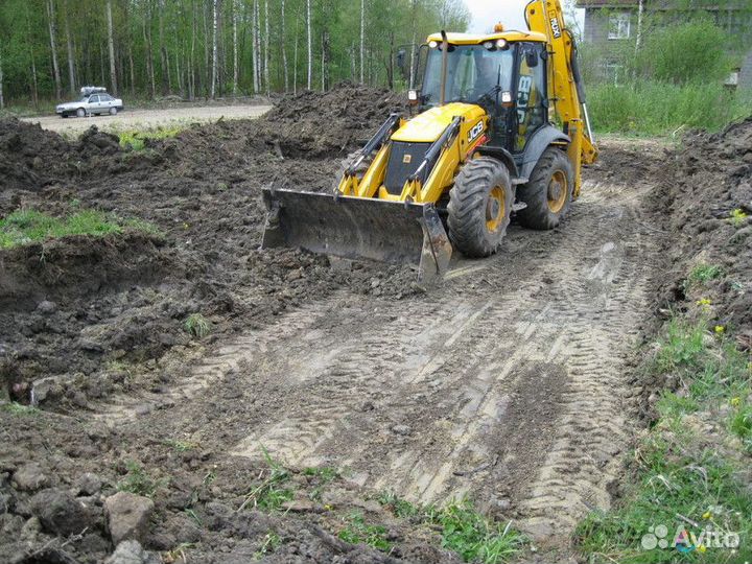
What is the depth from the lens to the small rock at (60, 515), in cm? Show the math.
Edge pixels: (32, 509), (88, 509)
True size parallel to the image plane ≈ 25.0 cm
Apparent size = 88 − 32 = 56 px
Focal length ≈ 780 px
Distance = focal length × true size ÷ apparent size = 780 × 25.0 ÷ 56 = 348.2 cm
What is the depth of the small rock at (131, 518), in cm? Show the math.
Edge pixels: (117, 492), (117, 544)
True size parallel to the image plane ≈ 23.9 cm
Apparent size = 544 − 492 = 52 px
Distance = focal length × true size ÷ apparent size = 780 × 23.9 ÷ 52 = 358.5 cm
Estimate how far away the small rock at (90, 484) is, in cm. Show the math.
Edge pixels: (74, 484), (102, 484)
True size parallel to the image plane ≈ 13.8 cm
Apparent size = 102 − 74 = 28 px
Distance = focal length × true size ÷ apparent size = 780 × 13.8 ÷ 28 = 384.4 cm
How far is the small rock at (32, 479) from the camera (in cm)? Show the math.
Edge pixels: (12, 478), (49, 478)
True size parallel to the image plane ≈ 18.0 cm
Apparent size = 49 − 12 = 37 px
Distance = focal length × true size ÷ apparent size = 780 × 18.0 ÷ 37 = 379.5 cm
